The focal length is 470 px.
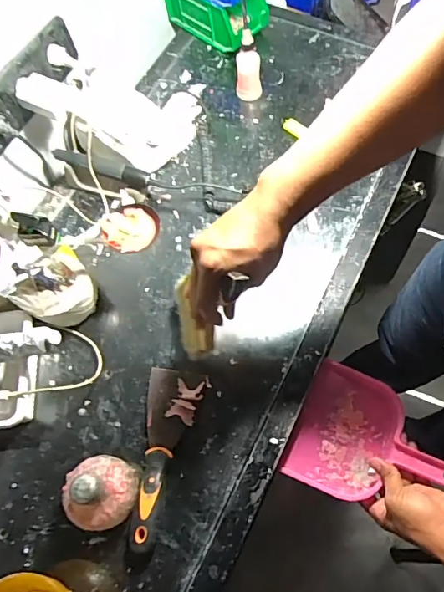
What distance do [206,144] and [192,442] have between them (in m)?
0.455

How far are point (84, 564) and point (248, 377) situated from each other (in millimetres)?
296

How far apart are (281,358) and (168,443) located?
174 millimetres

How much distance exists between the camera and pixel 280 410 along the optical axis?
587 mm

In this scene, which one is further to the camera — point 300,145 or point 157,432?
point 157,432

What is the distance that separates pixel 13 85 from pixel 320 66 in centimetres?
48.7

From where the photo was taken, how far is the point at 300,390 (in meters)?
0.594

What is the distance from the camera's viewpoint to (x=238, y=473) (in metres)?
0.561

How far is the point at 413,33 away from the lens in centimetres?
37.9

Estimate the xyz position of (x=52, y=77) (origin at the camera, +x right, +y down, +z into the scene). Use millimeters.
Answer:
(-233, -305, 677)

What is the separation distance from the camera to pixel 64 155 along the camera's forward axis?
0.711 meters

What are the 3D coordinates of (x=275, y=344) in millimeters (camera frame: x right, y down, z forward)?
(74, 65, 624)

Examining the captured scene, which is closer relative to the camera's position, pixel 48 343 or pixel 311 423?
pixel 48 343

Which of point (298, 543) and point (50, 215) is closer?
point (50, 215)

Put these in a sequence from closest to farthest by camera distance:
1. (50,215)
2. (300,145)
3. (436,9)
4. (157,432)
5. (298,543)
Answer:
(436,9) → (300,145) → (157,432) → (50,215) → (298,543)

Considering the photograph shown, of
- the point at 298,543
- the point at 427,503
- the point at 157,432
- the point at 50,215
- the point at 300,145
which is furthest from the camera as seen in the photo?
the point at 298,543

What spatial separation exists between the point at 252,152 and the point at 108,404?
0.437 metres

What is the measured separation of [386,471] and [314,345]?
0.180m

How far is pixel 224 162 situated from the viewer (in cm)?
74.1

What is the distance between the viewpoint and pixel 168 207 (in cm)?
73.8

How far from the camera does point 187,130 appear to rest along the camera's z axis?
781 millimetres

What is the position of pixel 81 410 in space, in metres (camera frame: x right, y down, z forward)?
(-0.173, 0.143, 0.610)

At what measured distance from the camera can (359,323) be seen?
1.249m
